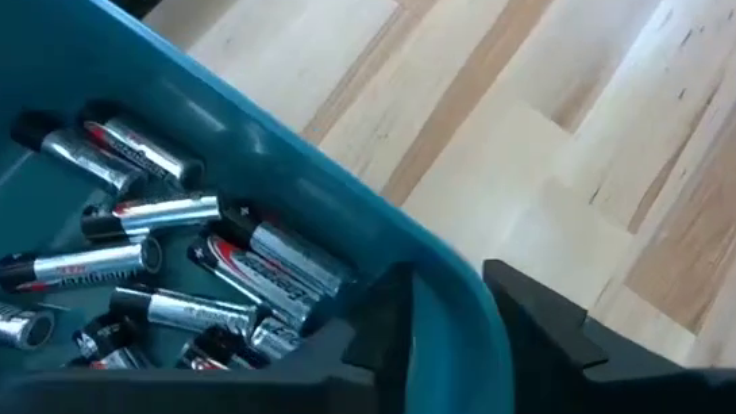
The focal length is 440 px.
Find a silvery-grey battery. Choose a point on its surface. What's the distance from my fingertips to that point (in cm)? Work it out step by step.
Where the fingertips would meet: at (454, 281), depth ≈ 11.0 cm
Silvery-grey battery: at (39, 133), depth ≈ 16.1 cm
Forward = object depth − fingertip depth = 16.1 − 11.0 = 5.1 cm
Right of the fingertips ≈ -14.9 cm
Down from the fingertips ≈ -4.6 cm
Total distance = √(forward² + right² + down²) = √(5.1² + (-14.9)² + (-4.6)²) = 16.4 cm
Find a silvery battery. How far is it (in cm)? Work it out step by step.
Pixel: (160, 307)
Edges: (111, 298), (254, 325)
Span in pixels = √((254 − 111)² + (325 − 298)²) = 146 px
Physical span ≈ 5.1 cm
Distance = focal length × physical span / span in pixels = 440 × 5.1 / 146 = 15.4 cm
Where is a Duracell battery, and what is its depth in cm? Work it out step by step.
Pixel: (106, 118)
Edges: (85, 106), (197, 185)
Span in pixels = √((197 − 85)² + (185 − 106)²) = 137 px
Physical span ≈ 4.9 cm
Distance = focal length × physical span / span in pixels = 440 × 4.9 / 137 = 15.7 cm
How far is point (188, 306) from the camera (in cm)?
15.4
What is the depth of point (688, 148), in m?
0.200
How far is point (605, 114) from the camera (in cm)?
20.0
